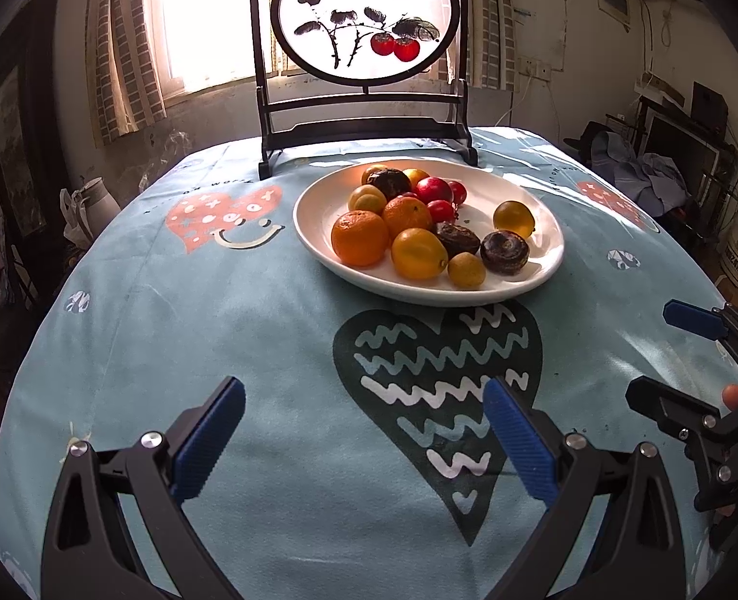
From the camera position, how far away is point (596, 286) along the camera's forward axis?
0.224 m

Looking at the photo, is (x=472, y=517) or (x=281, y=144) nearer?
(x=472, y=517)

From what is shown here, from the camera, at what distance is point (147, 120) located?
70.9cm

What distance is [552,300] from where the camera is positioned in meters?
0.214

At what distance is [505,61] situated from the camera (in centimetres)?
70.1

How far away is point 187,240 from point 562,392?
1.214ft

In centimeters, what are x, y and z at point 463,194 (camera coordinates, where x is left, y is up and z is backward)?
(-10.5, 11.6, -30.4)

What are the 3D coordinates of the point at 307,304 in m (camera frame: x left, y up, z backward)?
(0.045, -0.003, -0.219)

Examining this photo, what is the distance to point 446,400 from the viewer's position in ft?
0.544

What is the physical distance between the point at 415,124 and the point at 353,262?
37.8cm

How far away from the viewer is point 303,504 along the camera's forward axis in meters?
0.123

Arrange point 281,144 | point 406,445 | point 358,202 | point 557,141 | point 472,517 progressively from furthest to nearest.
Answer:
point 557,141 > point 281,144 > point 358,202 > point 406,445 > point 472,517

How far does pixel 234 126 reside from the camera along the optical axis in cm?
90.1

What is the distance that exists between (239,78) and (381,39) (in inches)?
29.32

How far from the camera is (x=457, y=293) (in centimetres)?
17.5

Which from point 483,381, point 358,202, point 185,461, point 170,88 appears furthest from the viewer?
point 170,88

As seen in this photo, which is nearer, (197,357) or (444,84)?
(197,357)

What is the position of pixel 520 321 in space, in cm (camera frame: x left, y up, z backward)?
(-11.2, -1.6, -20.1)

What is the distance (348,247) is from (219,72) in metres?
1.062

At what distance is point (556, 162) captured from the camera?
1.468 feet

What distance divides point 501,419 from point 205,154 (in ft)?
2.360

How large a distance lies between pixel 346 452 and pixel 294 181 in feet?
1.112

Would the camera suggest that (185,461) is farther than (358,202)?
No
